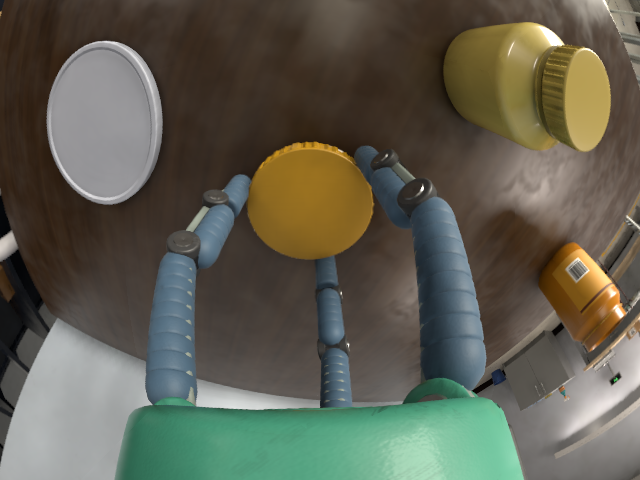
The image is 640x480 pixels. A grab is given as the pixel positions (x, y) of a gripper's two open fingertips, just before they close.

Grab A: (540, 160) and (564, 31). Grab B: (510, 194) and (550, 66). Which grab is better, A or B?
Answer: A

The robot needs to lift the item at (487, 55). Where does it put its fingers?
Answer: [[536, 161], [538, 14]]

